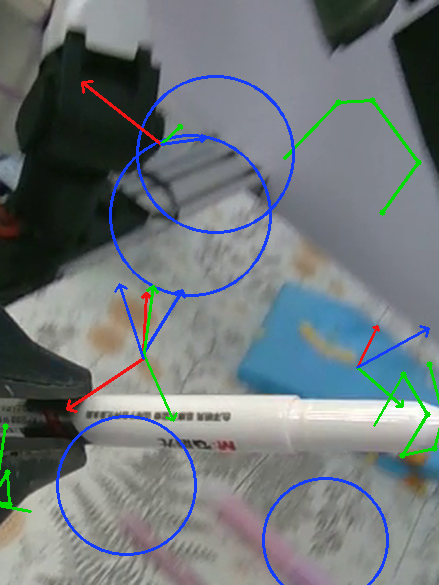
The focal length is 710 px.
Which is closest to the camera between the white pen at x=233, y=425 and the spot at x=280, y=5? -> white pen at x=233, y=425
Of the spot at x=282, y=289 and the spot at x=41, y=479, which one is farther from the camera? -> spot at x=282, y=289
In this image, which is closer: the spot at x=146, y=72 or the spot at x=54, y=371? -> spot at x=54, y=371
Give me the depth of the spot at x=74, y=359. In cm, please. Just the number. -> 48.9
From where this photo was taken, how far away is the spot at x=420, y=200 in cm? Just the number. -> 73.1
